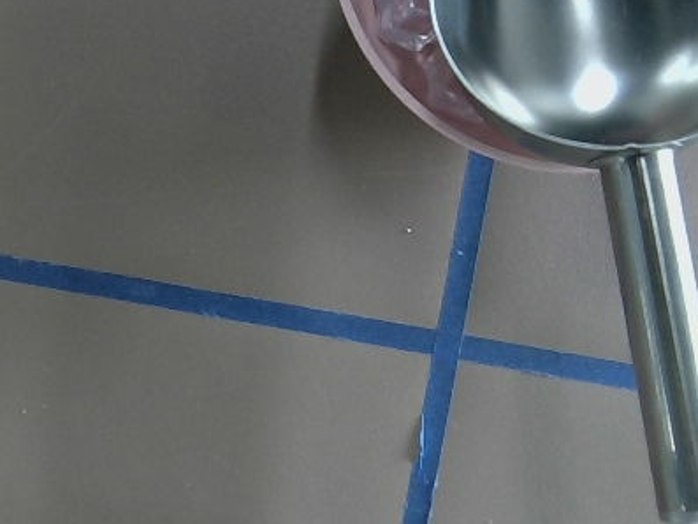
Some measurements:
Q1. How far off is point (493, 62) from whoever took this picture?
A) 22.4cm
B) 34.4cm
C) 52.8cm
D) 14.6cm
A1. A) 22.4cm

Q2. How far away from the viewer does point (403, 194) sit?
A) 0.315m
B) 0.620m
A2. A) 0.315m

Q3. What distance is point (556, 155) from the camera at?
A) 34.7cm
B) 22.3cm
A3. B) 22.3cm

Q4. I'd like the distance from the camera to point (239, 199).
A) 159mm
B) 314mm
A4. B) 314mm

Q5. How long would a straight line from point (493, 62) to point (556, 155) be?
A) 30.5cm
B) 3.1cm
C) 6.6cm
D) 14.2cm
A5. B) 3.1cm

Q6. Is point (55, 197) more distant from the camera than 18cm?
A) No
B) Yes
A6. B) Yes

